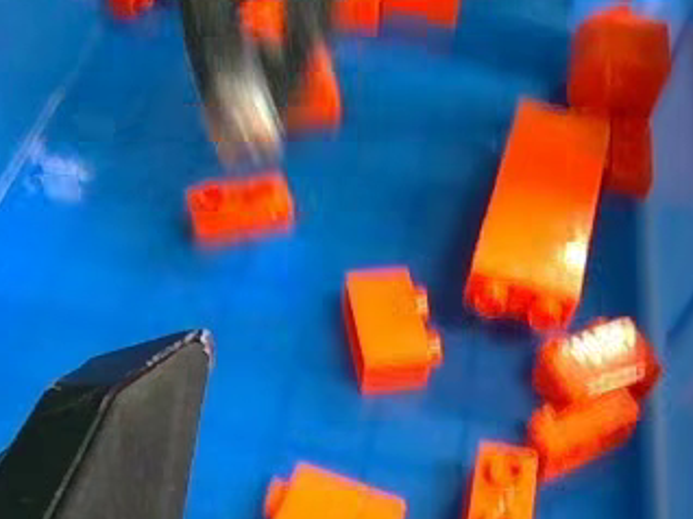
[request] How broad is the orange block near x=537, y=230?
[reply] 29 mm
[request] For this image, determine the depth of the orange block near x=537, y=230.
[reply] 240 mm
